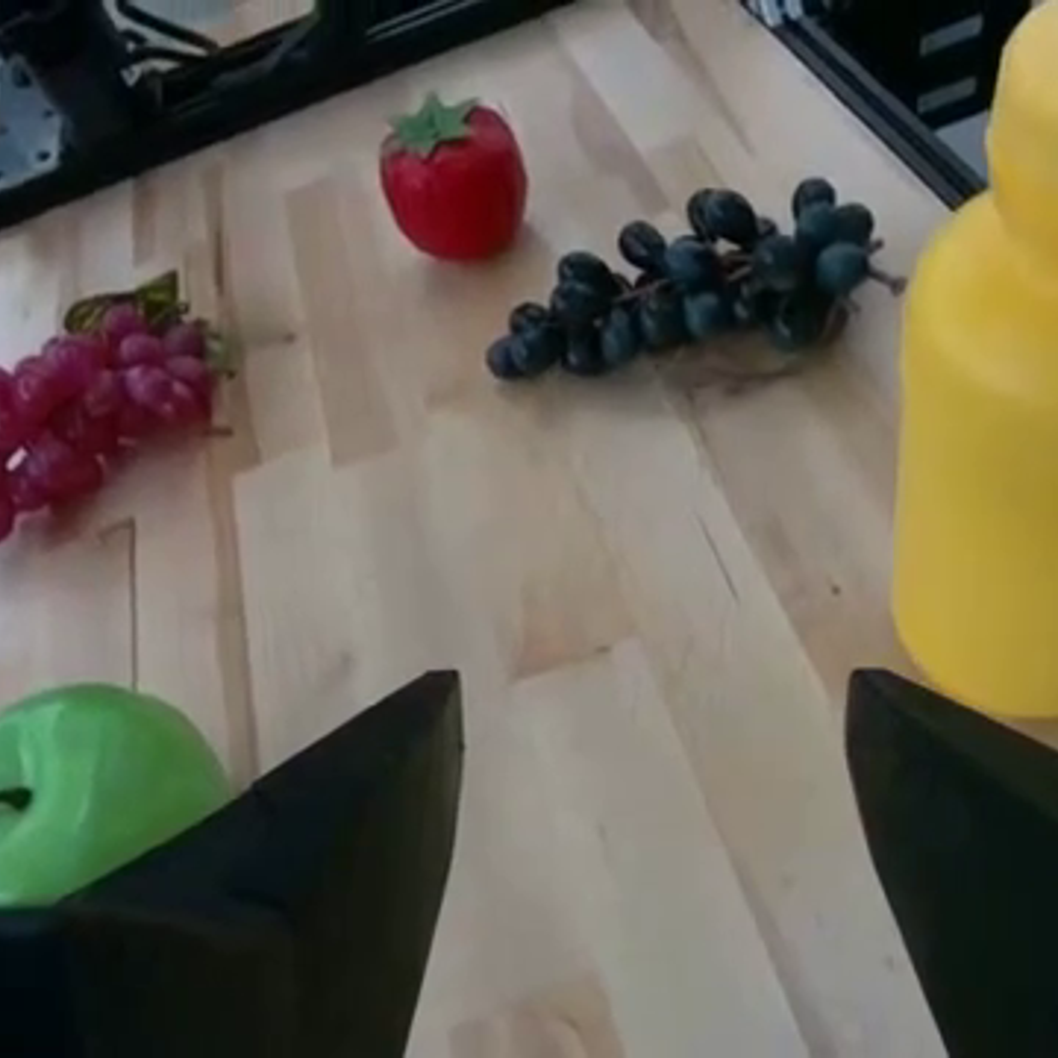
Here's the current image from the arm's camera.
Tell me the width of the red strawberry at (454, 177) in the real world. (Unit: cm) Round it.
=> 6cm
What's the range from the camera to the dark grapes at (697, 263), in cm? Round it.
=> 35cm
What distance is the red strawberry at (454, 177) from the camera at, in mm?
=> 399mm
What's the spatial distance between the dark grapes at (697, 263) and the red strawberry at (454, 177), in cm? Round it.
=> 12cm
